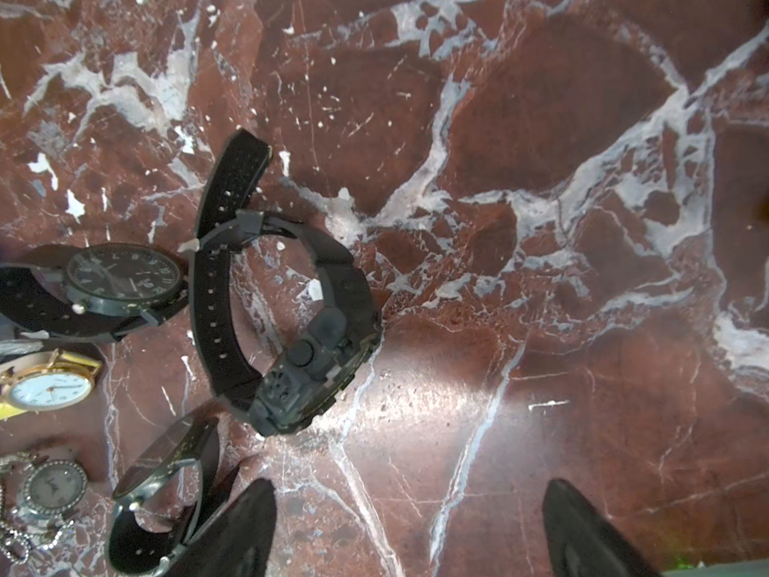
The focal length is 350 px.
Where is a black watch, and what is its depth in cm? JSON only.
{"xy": [141, 551], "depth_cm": 17.1}
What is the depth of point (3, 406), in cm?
16.9
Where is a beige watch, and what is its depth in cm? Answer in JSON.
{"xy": [47, 381], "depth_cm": 16.5}
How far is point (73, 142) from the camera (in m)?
0.166
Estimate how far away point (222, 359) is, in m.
0.149
